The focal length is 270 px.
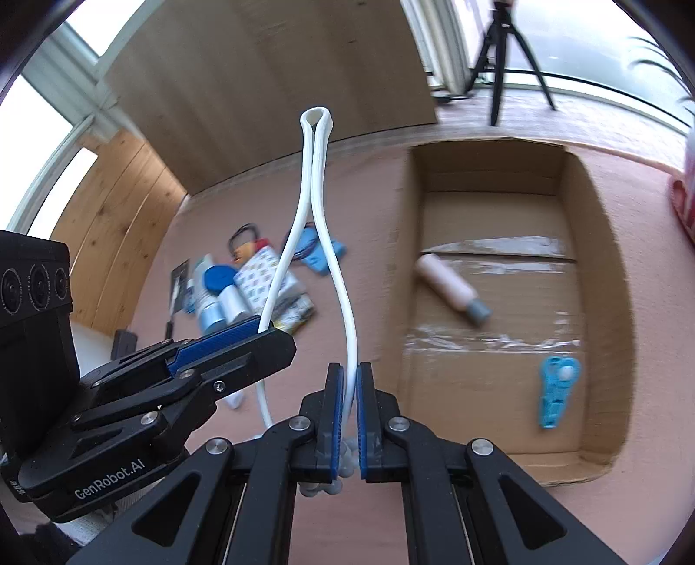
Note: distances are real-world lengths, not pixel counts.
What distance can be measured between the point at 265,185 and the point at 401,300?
32.2 cm

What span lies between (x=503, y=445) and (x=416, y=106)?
40.2 centimetres

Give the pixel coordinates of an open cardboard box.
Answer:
(608, 270)

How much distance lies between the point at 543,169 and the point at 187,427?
0.311 metres

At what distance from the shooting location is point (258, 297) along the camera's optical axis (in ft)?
0.847

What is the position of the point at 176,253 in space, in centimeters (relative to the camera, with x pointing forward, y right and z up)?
(43.0, -32.8, 9.1)

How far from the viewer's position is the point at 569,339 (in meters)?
0.156

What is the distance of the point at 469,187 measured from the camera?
233 millimetres

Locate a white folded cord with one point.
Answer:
[323, 226]

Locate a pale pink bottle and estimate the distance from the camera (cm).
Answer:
(449, 288), 19.3 cm

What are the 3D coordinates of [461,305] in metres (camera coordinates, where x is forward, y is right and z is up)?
(0.188, 0.085, -0.003)

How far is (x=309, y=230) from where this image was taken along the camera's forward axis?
298 millimetres

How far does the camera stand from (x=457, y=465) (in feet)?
0.201

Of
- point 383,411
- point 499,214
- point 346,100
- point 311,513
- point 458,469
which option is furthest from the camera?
point 346,100

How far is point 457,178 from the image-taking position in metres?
0.230

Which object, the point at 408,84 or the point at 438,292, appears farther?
the point at 408,84

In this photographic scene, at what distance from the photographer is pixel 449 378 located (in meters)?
0.186

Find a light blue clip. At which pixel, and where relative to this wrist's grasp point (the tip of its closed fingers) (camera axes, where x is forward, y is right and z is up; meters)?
(555, 389), offset (0.000, 0.134, -0.021)

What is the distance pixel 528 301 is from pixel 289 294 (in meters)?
0.215

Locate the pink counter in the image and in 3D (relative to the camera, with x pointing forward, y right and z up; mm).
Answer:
(360, 217), at (284, 13, 92)

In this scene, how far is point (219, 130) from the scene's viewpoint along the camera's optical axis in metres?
0.365

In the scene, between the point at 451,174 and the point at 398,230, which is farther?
the point at 451,174
